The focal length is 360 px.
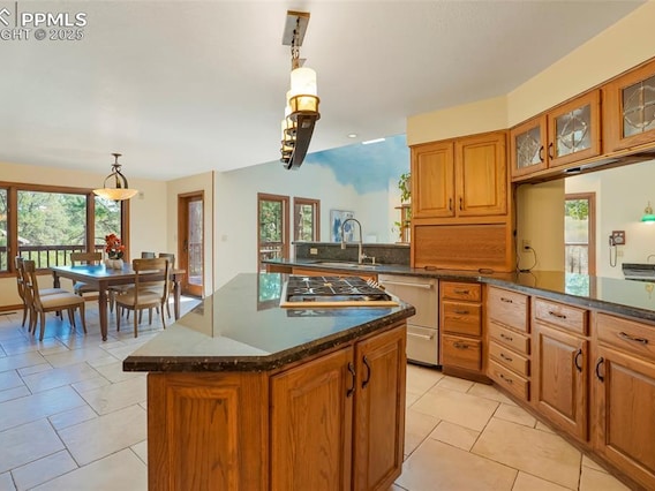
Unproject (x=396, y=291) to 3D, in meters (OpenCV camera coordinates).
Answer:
(0.61, 0.41, 3.24)

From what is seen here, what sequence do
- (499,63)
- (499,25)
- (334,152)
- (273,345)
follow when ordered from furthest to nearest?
(334,152), (499,63), (499,25), (273,345)

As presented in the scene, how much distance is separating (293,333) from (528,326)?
1.86m

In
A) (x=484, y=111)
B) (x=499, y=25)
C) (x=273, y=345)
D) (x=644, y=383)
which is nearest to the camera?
(x=273, y=345)

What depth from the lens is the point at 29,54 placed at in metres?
2.19

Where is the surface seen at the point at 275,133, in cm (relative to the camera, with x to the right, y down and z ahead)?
(-60, -126, 398)

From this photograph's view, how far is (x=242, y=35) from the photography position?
204 centimetres

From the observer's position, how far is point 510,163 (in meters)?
3.02

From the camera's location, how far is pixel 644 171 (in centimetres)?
512

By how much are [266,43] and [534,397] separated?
8.99ft

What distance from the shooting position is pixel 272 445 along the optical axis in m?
1.00

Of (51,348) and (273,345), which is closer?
(273,345)

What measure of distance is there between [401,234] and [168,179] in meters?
4.66

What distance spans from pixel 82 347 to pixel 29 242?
3.04 meters

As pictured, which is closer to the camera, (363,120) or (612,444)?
(612,444)

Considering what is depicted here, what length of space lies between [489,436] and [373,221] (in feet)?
24.4

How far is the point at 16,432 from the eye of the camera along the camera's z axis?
80.5 inches

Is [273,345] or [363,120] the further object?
[363,120]

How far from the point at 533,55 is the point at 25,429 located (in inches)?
157

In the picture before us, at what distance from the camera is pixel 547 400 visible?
219 centimetres

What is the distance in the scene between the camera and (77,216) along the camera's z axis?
5945 millimetres

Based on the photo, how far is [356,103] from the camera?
3141 millimetres

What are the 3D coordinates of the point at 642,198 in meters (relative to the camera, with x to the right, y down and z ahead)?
(4.31, -0.64, 5.09)
